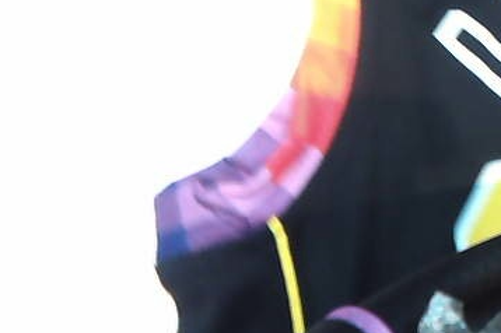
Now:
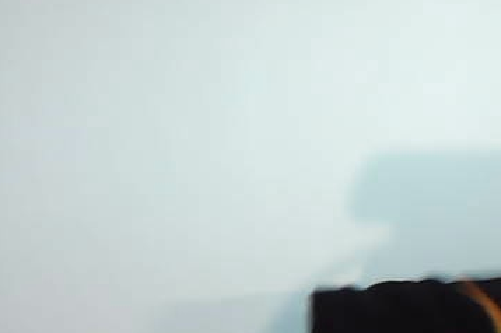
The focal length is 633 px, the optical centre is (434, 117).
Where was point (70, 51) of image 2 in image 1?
out of view
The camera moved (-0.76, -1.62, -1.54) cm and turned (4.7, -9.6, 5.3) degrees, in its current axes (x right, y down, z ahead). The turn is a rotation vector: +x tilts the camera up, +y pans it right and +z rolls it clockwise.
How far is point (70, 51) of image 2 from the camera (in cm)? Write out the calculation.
Match in image 1: out of view, so can't triangulate
Depth by eye: about 25.9 cm
